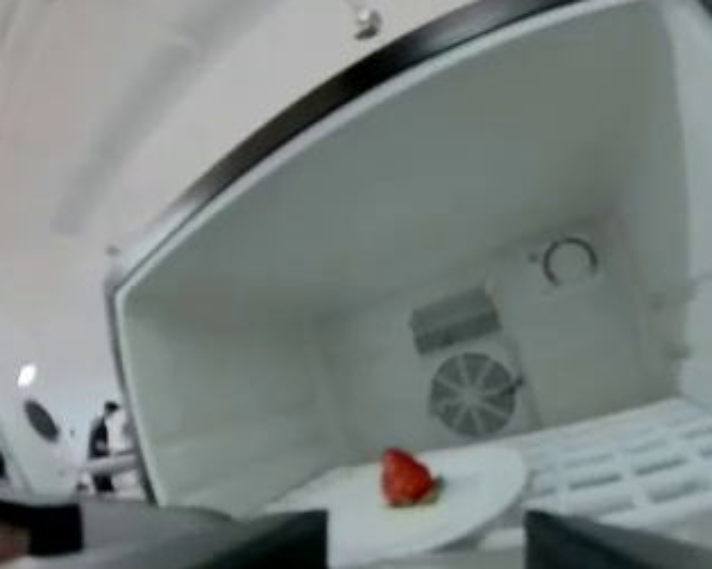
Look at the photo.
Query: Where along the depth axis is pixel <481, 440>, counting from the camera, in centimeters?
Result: I'd estimate 27.9 cm.
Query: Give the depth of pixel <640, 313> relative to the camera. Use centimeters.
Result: Somewhere near 22.4 cm.
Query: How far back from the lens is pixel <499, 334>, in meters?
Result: I'd say 0.292 m.
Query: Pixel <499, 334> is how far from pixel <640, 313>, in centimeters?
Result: About 12.6 cm, straight-line.
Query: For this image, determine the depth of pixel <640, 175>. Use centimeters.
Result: It's roughly 16.6 cm from the lens.
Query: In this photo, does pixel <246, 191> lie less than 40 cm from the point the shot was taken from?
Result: Yes.
